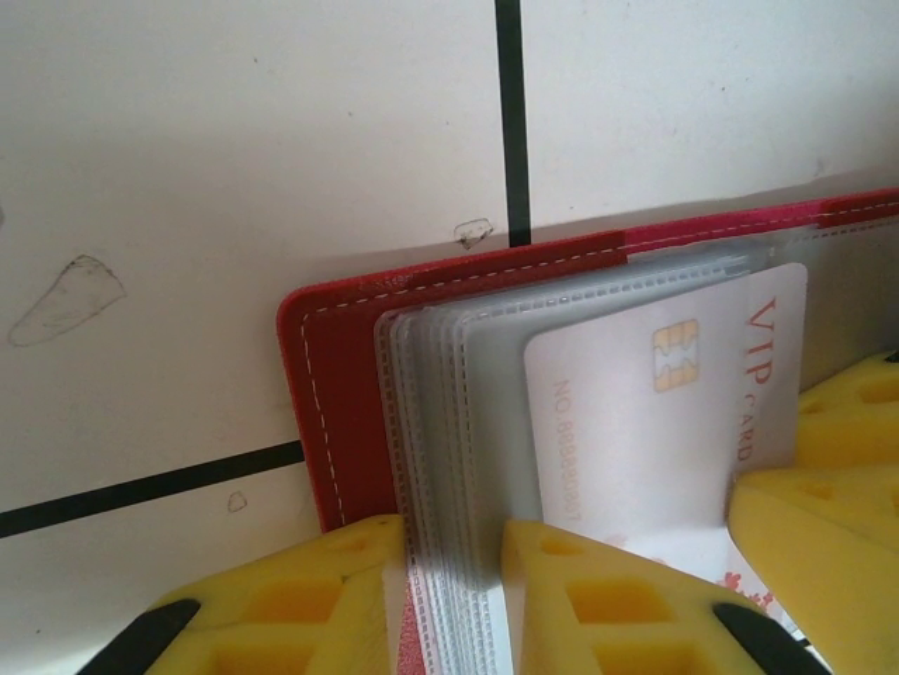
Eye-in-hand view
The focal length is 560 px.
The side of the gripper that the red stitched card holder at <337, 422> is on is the left.
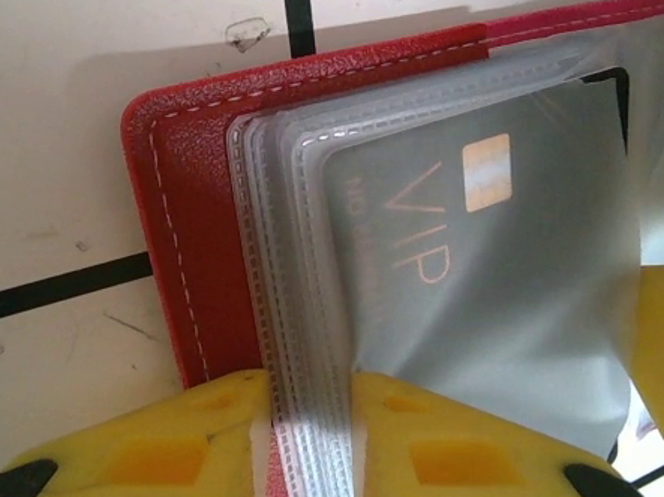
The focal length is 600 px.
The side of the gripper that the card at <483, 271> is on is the right.
